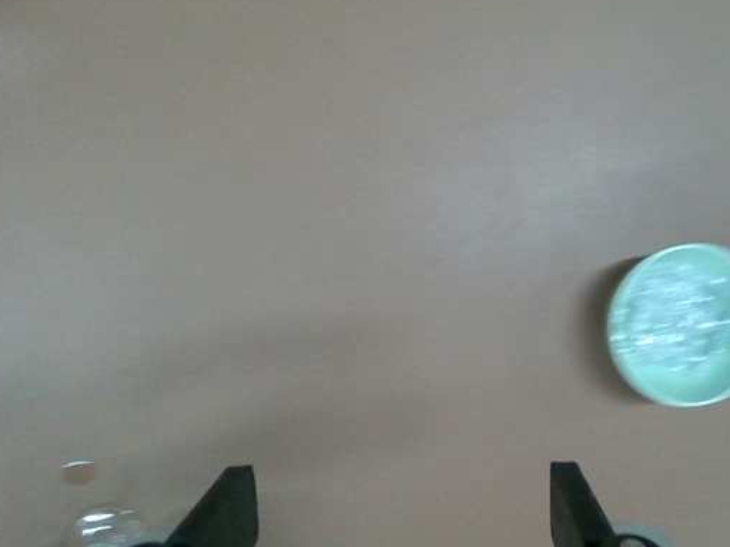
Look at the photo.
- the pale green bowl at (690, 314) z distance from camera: 48.0 centimeters
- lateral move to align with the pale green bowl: Right by 23.3 centimeters
